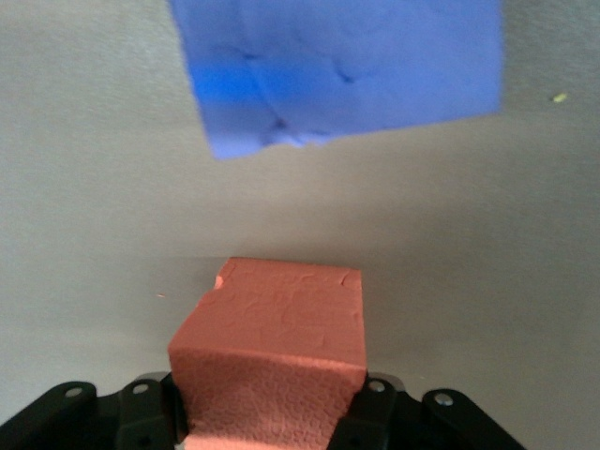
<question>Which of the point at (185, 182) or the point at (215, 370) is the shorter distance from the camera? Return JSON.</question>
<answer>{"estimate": "point at (215, 370)"}</answer>
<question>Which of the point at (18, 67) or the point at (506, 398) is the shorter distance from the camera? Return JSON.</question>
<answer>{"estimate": "point at (18, 67)"}</answer>
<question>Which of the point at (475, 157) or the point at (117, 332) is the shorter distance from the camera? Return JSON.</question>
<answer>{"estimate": "point at (475, 157)"}</answer>
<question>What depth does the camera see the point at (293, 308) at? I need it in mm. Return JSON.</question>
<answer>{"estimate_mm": 131}</answer>
